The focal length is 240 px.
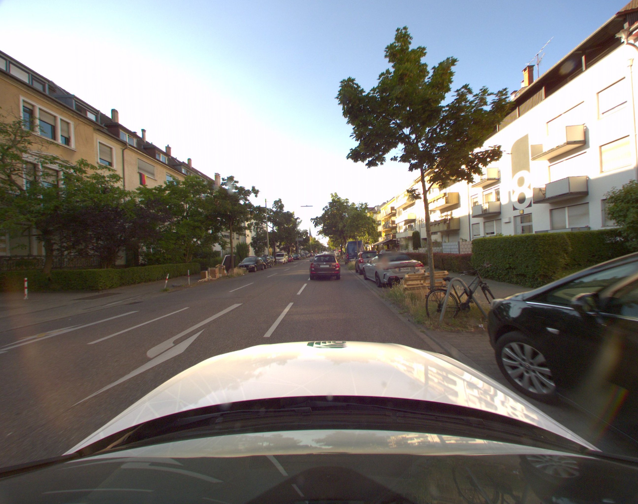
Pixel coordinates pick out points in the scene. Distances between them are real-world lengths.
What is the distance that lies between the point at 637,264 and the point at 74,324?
9.96 m

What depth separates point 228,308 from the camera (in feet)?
22.4

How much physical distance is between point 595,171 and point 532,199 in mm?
4087

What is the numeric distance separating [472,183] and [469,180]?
6.9 inches

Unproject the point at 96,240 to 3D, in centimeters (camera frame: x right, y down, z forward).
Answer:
(-1169, -50, 1230)

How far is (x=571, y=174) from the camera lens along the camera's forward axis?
46.0 ft

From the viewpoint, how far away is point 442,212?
2952cm

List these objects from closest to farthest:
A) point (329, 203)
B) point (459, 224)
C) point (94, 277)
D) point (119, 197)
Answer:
point (94, 277) → point (119, 197) → point (459, 224) → point (329, 203)

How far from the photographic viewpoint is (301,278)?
13926 millimetres

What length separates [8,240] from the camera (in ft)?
43.4

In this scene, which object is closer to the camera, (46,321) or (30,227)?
(46,321)

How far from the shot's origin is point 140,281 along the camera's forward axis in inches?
568

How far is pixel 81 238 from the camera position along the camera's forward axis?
1085 centimetres

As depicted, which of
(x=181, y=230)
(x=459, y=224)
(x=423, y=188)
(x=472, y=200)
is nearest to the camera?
(x=423, y=188)

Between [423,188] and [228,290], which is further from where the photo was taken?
[228,290]

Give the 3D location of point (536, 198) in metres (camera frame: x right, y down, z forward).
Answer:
(13.65, -3.28, 15.29)

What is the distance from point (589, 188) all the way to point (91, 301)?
2471cm

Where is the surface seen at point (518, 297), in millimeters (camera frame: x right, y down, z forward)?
(2104, 499, 2569)

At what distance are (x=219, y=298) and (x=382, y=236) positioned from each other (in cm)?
5495

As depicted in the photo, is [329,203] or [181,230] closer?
[181,230]

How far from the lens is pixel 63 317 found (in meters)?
7.49

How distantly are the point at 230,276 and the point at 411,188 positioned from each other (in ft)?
51.4

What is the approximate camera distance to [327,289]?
32.8ft
